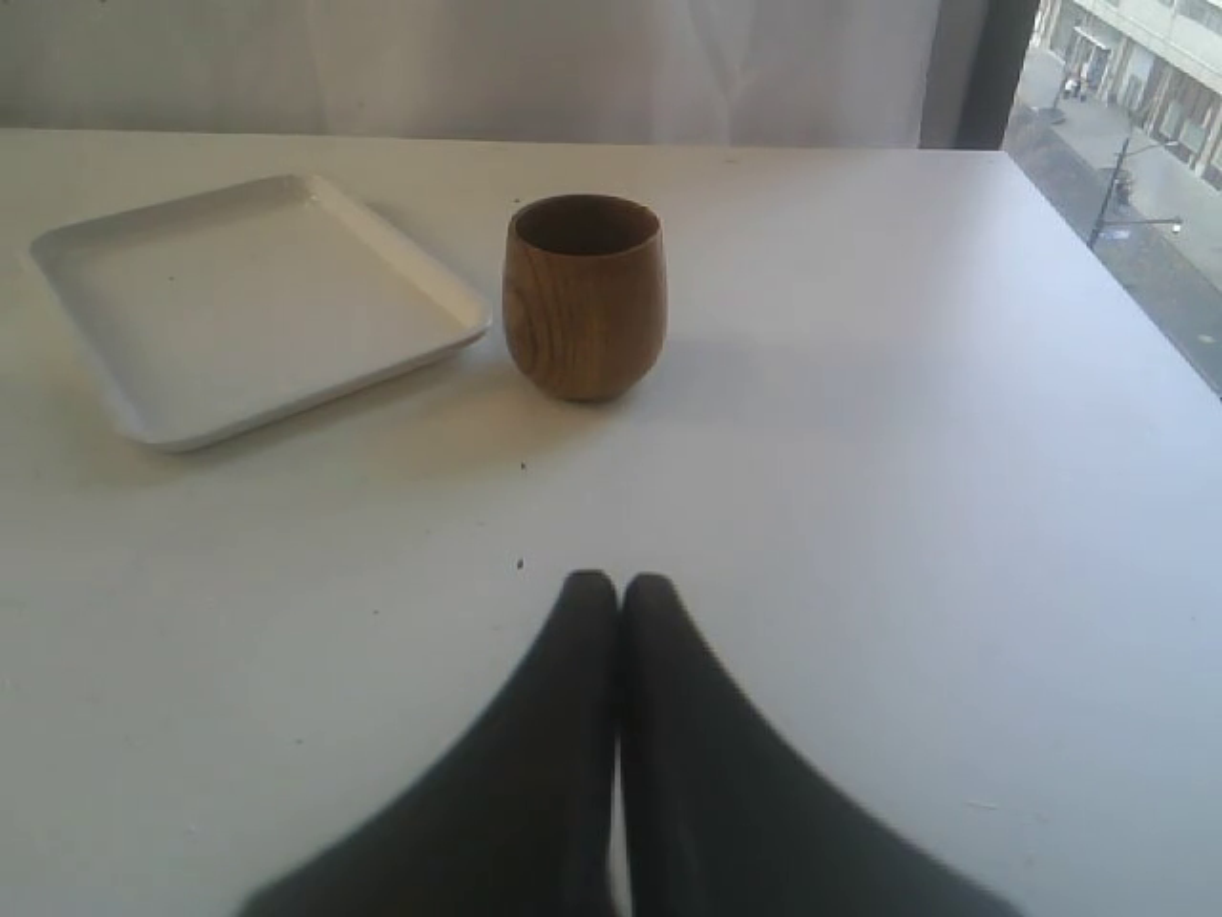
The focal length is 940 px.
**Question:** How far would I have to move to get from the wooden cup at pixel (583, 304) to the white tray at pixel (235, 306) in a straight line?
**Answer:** 22.0 cm

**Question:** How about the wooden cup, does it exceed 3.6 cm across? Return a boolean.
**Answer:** True

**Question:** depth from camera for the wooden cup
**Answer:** 42.0 cm

